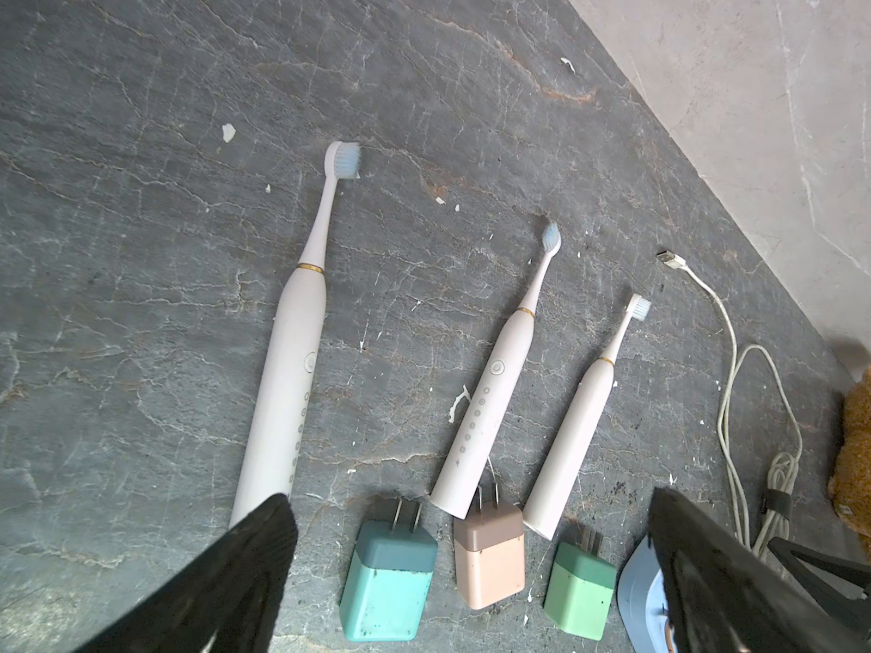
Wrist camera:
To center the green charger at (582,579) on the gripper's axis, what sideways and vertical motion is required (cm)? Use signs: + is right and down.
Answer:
7.5, 18.0
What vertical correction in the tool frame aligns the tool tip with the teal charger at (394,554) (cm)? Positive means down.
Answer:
10.9
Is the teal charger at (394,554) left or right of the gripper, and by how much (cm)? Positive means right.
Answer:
-4.3
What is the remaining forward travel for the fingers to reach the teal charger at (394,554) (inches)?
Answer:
2.3
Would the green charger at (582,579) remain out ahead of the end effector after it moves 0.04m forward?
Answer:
yep
